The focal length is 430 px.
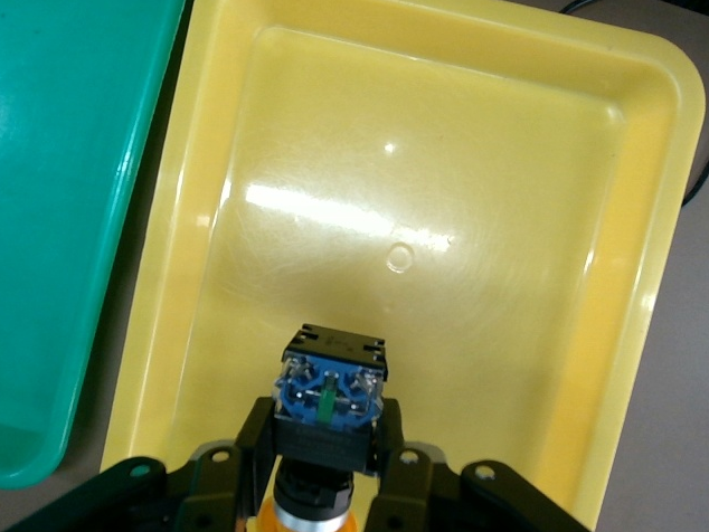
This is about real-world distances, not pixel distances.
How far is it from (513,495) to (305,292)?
0.17 meters

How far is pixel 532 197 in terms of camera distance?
0.813 ft

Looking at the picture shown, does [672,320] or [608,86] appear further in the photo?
[672,320]

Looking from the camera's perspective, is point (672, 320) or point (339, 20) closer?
point (339, 20)

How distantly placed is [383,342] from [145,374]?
0.452 feet

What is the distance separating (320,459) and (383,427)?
24 mm

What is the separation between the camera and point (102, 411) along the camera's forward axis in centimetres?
25.3

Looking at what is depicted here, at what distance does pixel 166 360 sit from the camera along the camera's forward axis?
0.24 m

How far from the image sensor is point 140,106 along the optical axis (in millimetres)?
224

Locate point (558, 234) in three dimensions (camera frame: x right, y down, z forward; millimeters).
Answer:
(118, -18, 249)

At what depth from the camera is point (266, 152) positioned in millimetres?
247

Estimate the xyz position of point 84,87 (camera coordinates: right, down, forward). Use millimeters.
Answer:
(-154, -102, 245)

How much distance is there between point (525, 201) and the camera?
24.8cm

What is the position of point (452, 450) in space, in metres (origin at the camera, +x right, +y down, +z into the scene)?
(0.058, 0.110, 0.254)

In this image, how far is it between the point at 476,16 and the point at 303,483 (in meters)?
0.23

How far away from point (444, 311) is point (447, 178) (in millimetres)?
77

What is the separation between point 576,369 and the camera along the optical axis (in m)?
0.24

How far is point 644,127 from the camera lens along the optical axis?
0.761ft

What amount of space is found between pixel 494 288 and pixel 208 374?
0.17 metres

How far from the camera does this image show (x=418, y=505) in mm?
91
